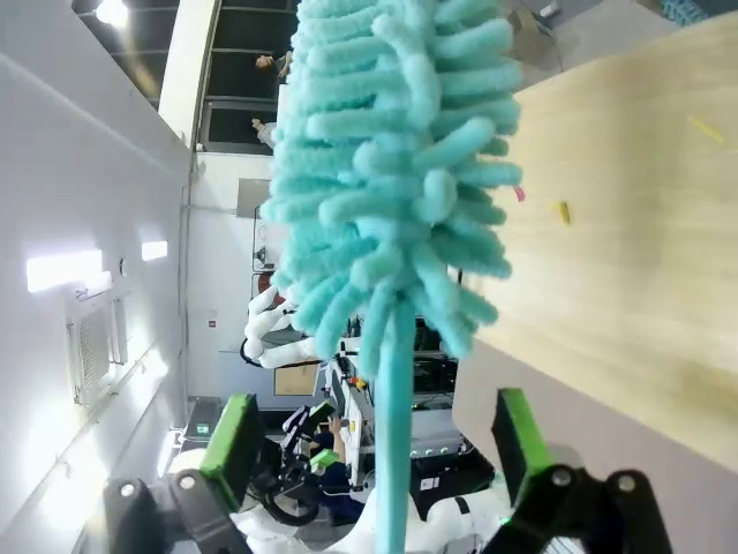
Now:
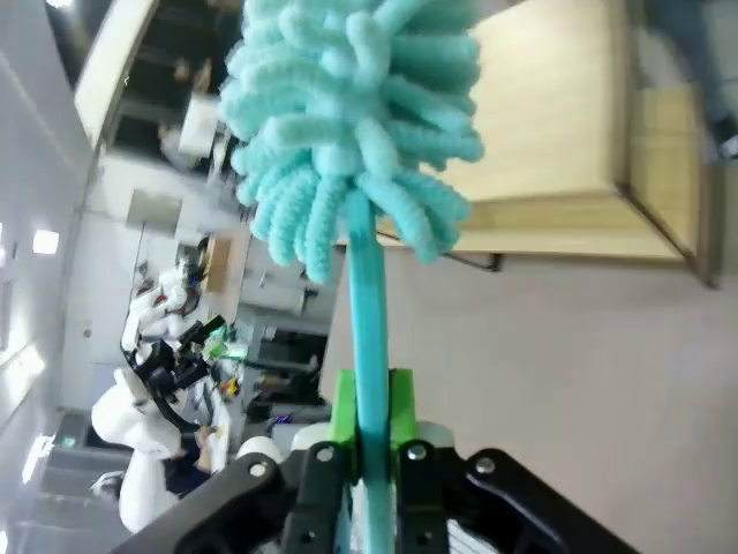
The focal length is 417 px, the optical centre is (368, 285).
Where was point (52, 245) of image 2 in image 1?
[161, 252]
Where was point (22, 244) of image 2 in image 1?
[129, 256]
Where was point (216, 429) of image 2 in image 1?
[347, 423]
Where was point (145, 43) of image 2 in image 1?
[219, 36]
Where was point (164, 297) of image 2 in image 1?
[281, 297]
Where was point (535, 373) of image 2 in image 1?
[703, 467]
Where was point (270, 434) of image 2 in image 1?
hidden
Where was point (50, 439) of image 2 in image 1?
[182, 431]
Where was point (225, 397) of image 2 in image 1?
[354, 390]
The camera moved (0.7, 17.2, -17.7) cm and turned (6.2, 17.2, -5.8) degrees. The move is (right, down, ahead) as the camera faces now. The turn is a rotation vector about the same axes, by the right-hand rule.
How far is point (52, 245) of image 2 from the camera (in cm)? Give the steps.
Same point in image 1: (161, 252)
Lens distortion: too large to triangulate
Estimated depth ≈ 380.3 cm
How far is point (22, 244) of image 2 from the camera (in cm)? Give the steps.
Same point in image 1: (129, 256)
Lens distortion: too large to triangulate
Estimated depth ≈ 279.4 cm
